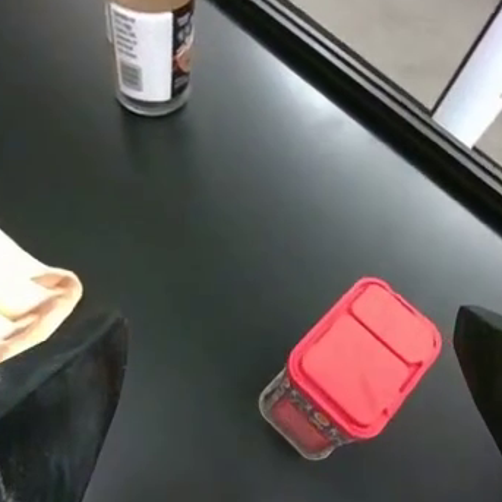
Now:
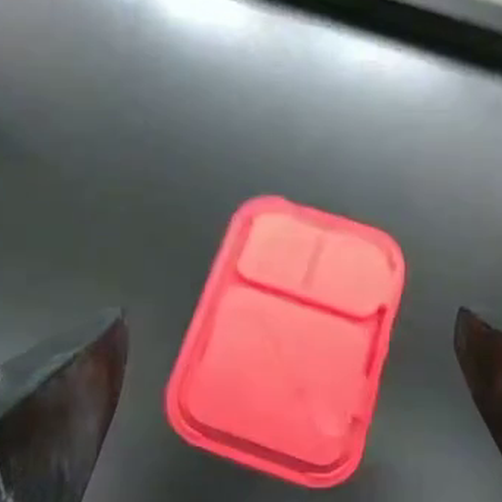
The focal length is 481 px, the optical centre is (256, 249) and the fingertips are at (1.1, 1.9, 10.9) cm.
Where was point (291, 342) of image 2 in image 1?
[367, 355]
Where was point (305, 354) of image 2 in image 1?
[371, 365]
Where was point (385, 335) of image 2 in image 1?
[417, 377]
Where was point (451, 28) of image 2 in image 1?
out of view
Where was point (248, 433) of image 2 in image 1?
[327, 388]
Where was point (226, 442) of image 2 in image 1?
[313, 387]
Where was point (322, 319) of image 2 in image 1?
[387, 353]
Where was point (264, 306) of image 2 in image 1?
[359, 331]
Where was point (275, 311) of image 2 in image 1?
[364, 337]
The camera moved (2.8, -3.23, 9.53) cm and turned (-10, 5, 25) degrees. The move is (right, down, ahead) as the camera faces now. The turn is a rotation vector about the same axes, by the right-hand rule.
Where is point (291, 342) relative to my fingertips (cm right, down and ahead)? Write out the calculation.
Same point in image 1: (367, 355)
Lens distortion: small
Without the rotation = (367, 355) rotated by (10, -5, -25) degrees = (339, 225)
Shift in y = 225 - 342 = -117 px
Pixels from centre = 225 - 249 = -24 px
Depth = (focal length * move down - pixels from centre * move ahead) / shift = (481 * (-3.23) - (-24) * 9.53) / (-117) = (-1553.63 - (-228.72)) / (-117) = -1324.91 / (-117) = 11.3 cm
Right of the camera = (x - centre x) * depth / focal length = (291 - 256) * 11.3 / 481 = 0.8 cm
Down from the camera = (y - centre y) * depth / focal length = (342 - 249) * 11.3 / 481 = 2.2 cm
From the fingertips = (right, down, depth) - fingertips = (0.8, 2.2, 11.3) - (1.1, 1.9, 10.9) = (-0.3, 0.3, 0.4) cm
Between the fingers? yes
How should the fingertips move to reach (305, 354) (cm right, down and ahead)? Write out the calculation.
Same point in image 1: (371, 365)
Lens distortion: small
Without the rotation = (371, 365) rotated by (10, -5, -25) degrees = (346, 232)
Shift in y = 232 - 354 = -122 px
Pixels from centre = 232 - 249 = -17 px
Depth = (focal length * move down - pixels from centre * move ahead) / shift = (481 * (-3.23) - (-17) * 9.53) / (-122) = (-1553.63 - (-162.01)) / (-122) = -1391.62 / (-122) = 11.4 cm
Right of the camera = (x - centre x) * depth / focal length = (305 - 256) * 11.4 / 481 = 1.2 cm
Down from the camera = (y - centre y) * depth / focal length = (354 - 249) * 11.4 / 481 = 2.5 cm
From the fingertips = (right, down, depth) - fingertips = (1.2, 2.5, 11.4) - (1.1, 1.9, 10.9) = (0.1, 0.6, 0.5) cm
Between the fingers? yes
